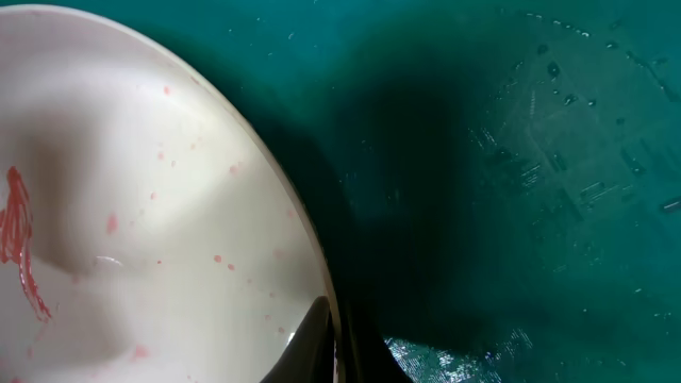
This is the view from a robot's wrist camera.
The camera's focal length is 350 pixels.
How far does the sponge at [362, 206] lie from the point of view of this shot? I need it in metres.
no sponge in this image
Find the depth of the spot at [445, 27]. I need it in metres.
0.08
